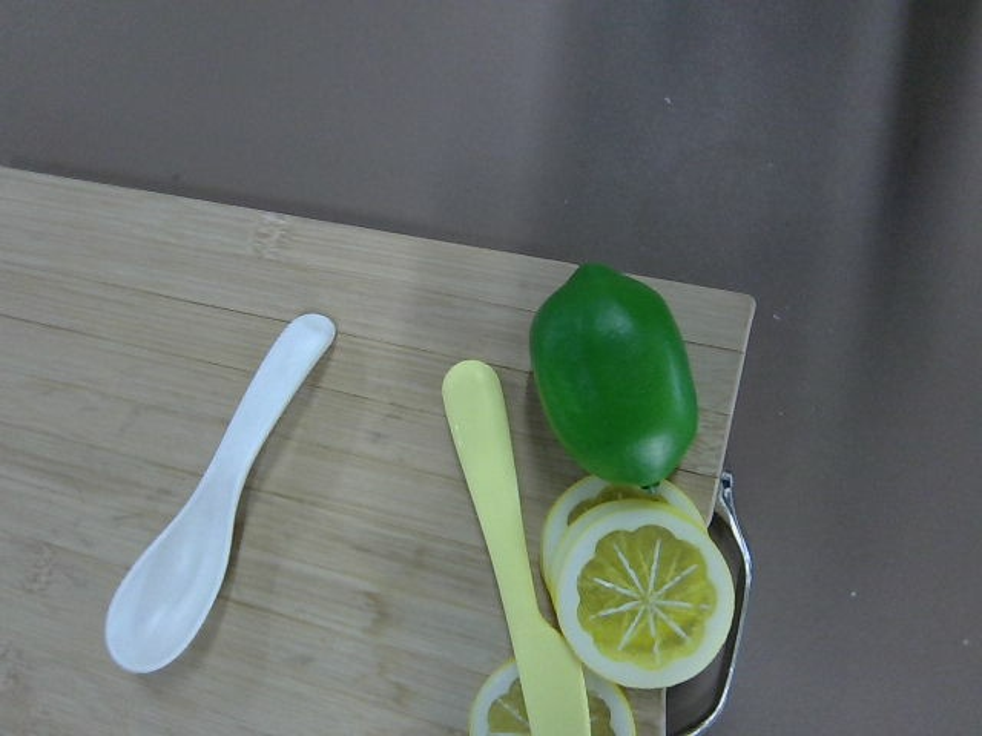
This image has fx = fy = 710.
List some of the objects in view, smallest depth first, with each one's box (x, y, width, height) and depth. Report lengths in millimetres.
- lemon slice: [551, 500, 182, 188], 235 mm
- yellow plastic knife: [442, 360, 149, 376], 247 mm
- lemon slice: [540, 475, 164, 114], 247 mm
- wooden cutting board: [0, 169, 753, 567], 270 mm
- white spoon: [104, 314, 232, 359], 273 mm

